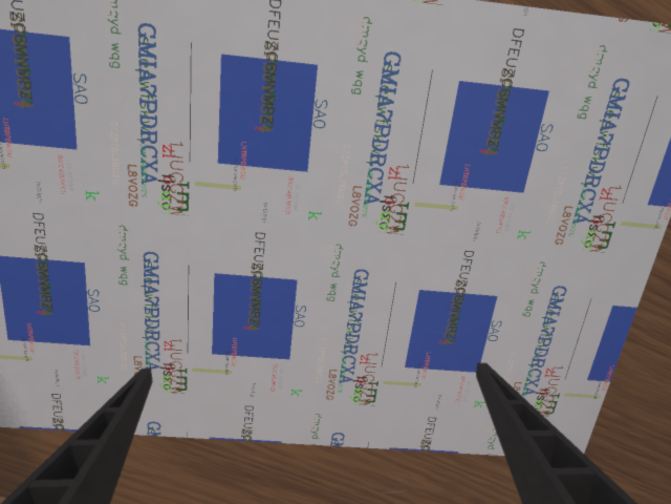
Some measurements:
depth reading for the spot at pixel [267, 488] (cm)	30
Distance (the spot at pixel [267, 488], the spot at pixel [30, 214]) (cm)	18
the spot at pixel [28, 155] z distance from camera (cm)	23
